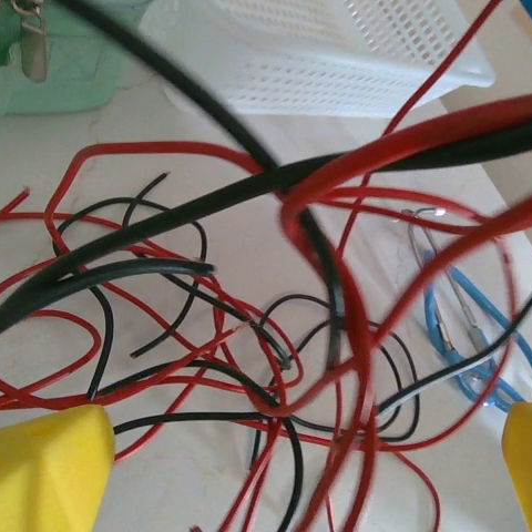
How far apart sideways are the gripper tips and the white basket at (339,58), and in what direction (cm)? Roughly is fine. 2 to the right
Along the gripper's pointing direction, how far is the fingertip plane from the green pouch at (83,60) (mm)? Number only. 179
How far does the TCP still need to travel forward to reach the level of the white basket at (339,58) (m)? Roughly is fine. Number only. 0.22
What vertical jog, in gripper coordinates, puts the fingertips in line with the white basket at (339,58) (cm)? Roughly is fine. 7 up
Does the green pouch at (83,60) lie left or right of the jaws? left
